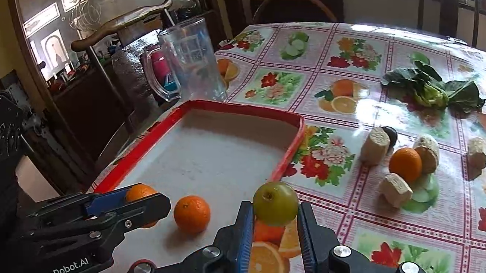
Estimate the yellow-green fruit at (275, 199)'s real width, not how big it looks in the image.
23 mm.
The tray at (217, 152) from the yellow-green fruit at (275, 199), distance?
187 mm.
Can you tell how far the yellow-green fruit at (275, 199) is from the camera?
113 mm.
